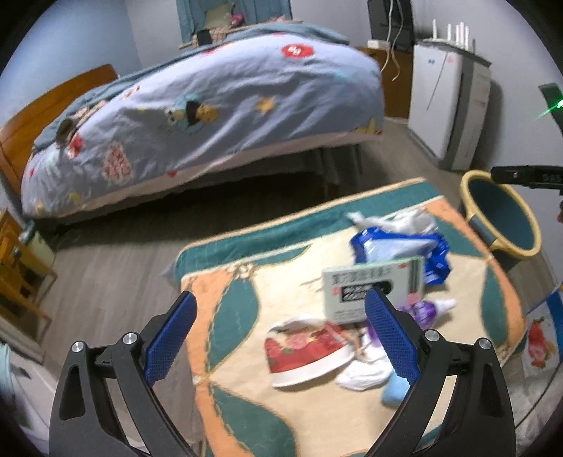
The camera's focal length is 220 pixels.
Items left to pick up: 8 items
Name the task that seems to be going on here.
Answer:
Picking up items scattered on a mat
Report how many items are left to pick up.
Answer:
There are 8 items left to pick up.
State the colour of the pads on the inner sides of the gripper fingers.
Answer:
Blue
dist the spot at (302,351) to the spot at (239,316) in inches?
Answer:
It's about 4.0 inches.
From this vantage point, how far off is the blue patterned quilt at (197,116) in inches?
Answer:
Looks like 18.4 inches.
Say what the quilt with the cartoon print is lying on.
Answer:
The quilt with the cartoon print is lying on the bed.
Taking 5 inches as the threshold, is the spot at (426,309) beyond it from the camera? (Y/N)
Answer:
Y.
